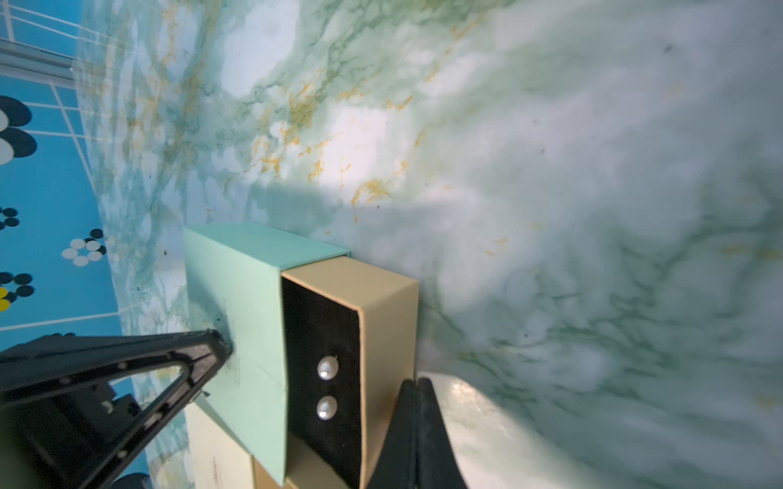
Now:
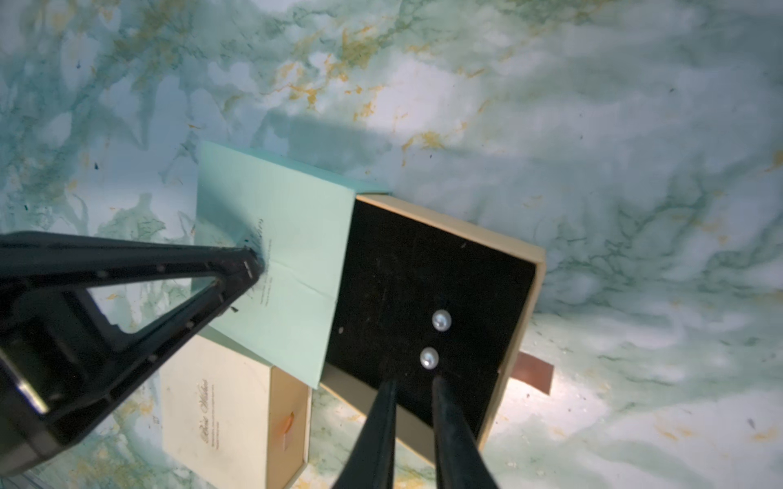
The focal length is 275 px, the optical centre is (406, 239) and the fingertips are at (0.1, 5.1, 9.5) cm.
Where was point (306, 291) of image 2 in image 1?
[262, 373]
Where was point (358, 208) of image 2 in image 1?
[285, 283]
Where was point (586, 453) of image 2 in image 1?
out of view
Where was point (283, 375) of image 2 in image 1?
[258, 465]
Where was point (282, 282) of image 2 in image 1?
[245, 362]
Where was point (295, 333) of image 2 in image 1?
[260, 419]
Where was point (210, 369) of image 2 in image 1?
[214, 447]
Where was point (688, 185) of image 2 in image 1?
[739, 194]
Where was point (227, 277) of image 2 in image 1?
[190, 364]
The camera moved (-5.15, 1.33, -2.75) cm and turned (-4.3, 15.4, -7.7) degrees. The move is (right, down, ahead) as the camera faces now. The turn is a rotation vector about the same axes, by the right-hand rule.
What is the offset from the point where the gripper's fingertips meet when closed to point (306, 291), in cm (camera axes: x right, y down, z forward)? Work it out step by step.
In image 1: (262, 373)
Lens distortion: small
With the camera's turn undone = (262, 373) rotated by (4.3, -15.4, 7.7) degrees = (137, 345)
Shift in x = 137 − 306 = -169 px
Pixels from centre = 137 − 406 = -269 px
Depth = (focal length × move right − pixels from centre × move ahead) / shift = (275 × (-5.15) − (-269) × (-2.75)) / (-169) = (-1416.25 − 739.75) / (-169) = -2156 / (-169) = 12.8 cm
Right of the camera ≈ -4.7 cm
Down from the camera ≈ 2.2 cm
From the fingertips = (right, down, depth) − fingertips = (-4.7, 2.2, 12.8) − (0.1, 5.1, 9.5) = (-4.8, -2.9, 3.3) cm
Is that point where the fingertips would close? no
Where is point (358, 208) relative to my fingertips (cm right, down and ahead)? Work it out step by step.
In image 1: (285, 283)
Lens distortion: small
With the camera's turn undone = (285, 283) rotated by (4.3, -15.4, 7.7) degrees = (179, 243)
Shift in x = 179 − 358 = -179 px
Pixels from centre = 179 − 406 = -227 px
Depth = (focal length × move right − pixels from centre × move ahead) / shift = (275 × (-5.15) − (-227) × (-2.75)) / (-179) = (-1416.25 − 624.25) / (-179) = -2040.5 / (-179) = 11.4 cm
Right of the camera = (x − centre x) × depth / focal length = (358 − 406) × 11.4 / 275 = -2.0 cm
Down from the camera = (y − centre y) × depth / focal length = (208 − 239) × 11.4 / 275 = -1.3 cm
From the fingertips = (right, down, depth) − fingertips = (-2.0, -1.3, 11.4) − (0.1, 5.1, 9.5) = (-2.1, -6.4, 1.9) cm
Is that point where the fingertips would close? no
